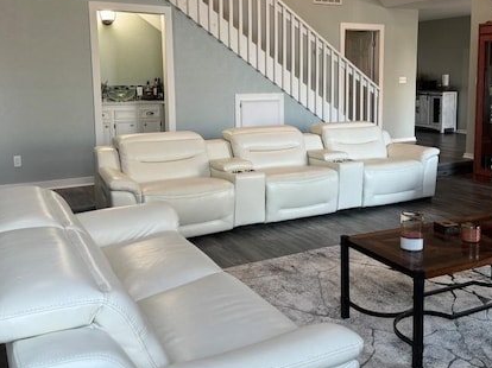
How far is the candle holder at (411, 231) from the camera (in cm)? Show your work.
Endpoints: (411, 211), (412, 251)
True span ≈ 21.8 cm
Span in pixels = sqrt((412 - 411)^2 + (251 - 211)^2) = 40 px
Focal length ≈ 510 px
Distance = focal length * true span / span in pixels = 510 * 21.8 / 40 = 277.9 cm
